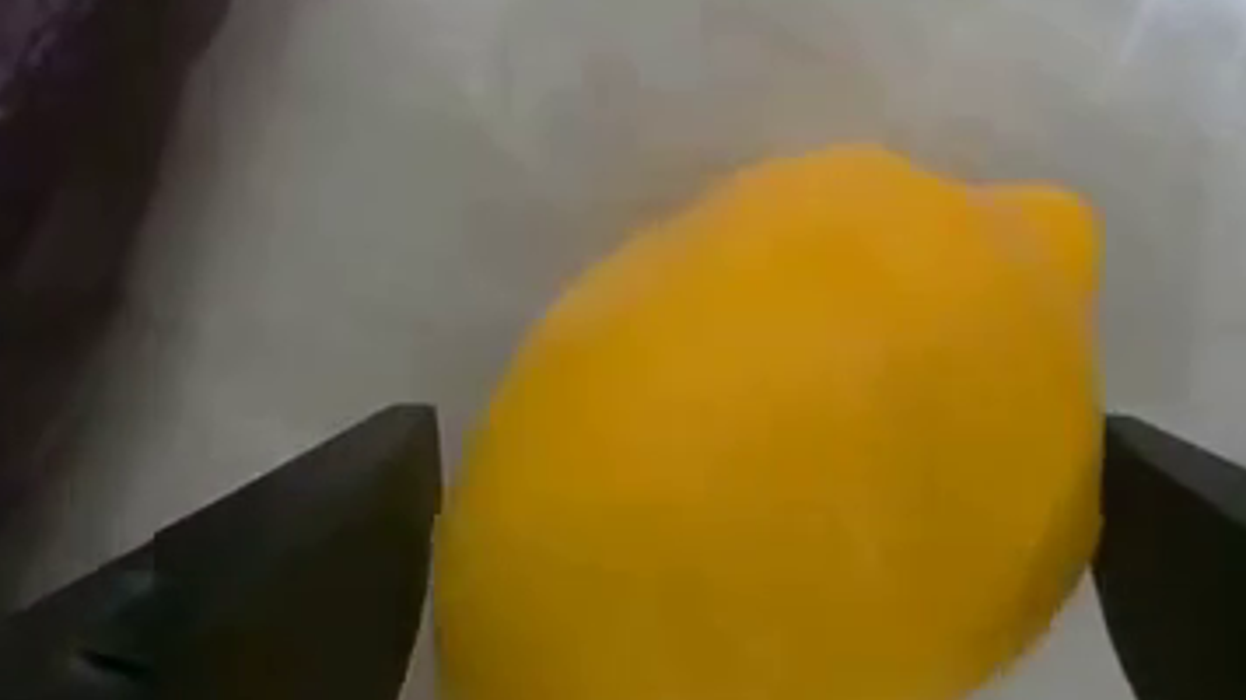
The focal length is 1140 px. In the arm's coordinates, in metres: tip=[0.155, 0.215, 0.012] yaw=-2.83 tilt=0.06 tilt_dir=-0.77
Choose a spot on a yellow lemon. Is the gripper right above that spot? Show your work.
Yellow lemon: pixel (768, 495)
Going straight down, the gripper lands at: (769, 449)
Gap right in the image ≈ -0.001 m
Gap up in the image ≈ 0.004 m
Image right, in the arm's axes = (cos(yaw), sin(yaw)) = (cos(-2.83), sin(-2.83)) = (-0.952, -0.307)
Image up, in the arm's axes = (-sin(yaw), cos(yaw)) = (0.307, -0.952)
Move = gap right × image right + gap up × image up = -0.001 × (-0.952, -0.307) + 0.004 × (0.307, -0.952) = (0.002, -0.004) m
Goal = tip + move = (0.155, 0.215) + (0.002, -0.004) = (0.157, 0.211) m
Length of the move = √(0.002² + (-0.004)²) = 0.004 m
Lined up (within 0.02 m)? 0.004 < 0.02, so yes
